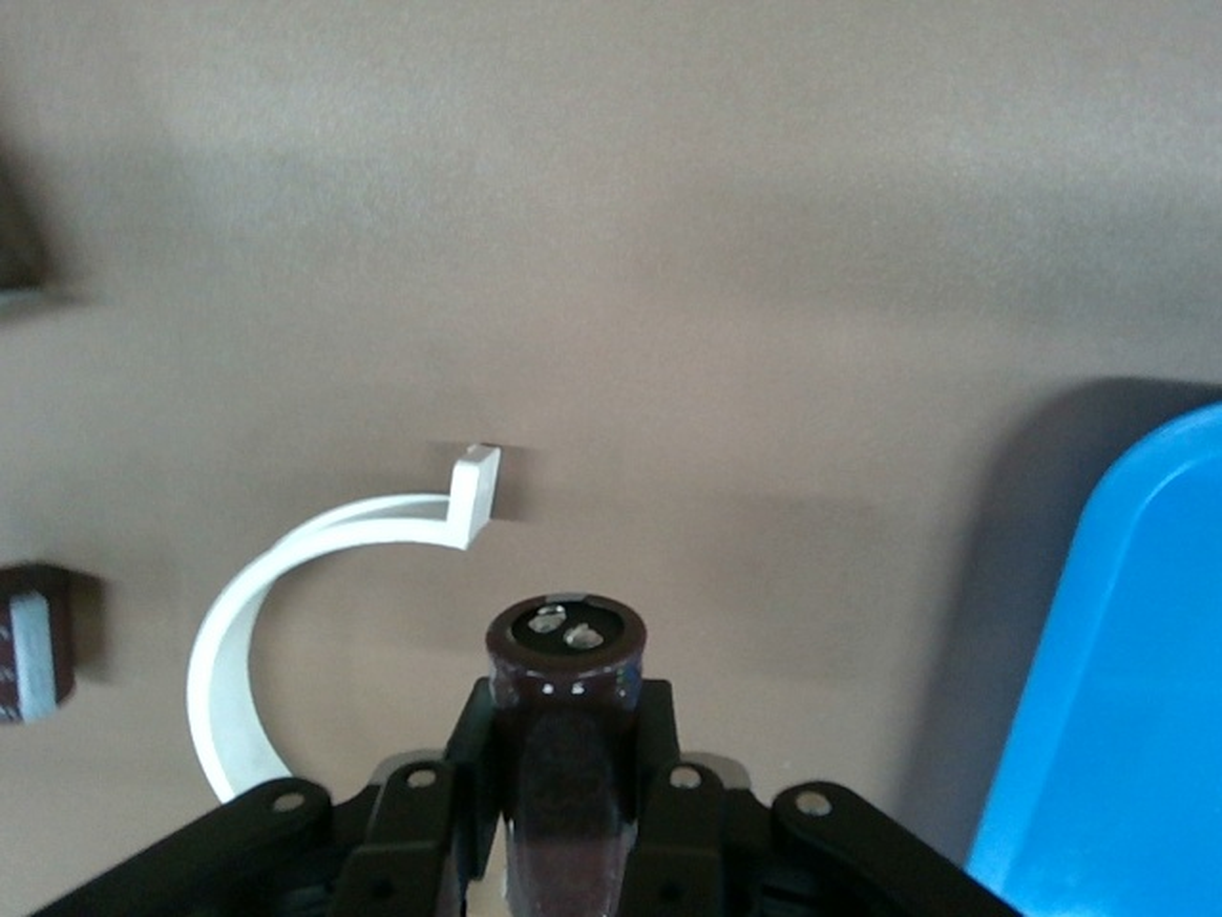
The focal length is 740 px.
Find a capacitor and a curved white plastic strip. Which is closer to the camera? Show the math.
Capacitor: pixel (566, 650), depth ≈ 13.3 cm
Curved white plastic strip: pixel (239, 759), depth ≈ 25.7 cm
Compare the depths: 13.3 < 25.7
Closer: capacitor
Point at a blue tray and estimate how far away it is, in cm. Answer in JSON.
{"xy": [1100, 826], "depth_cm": 25.5}
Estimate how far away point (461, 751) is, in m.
0.129
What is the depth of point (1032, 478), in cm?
21.7
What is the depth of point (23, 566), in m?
0.257
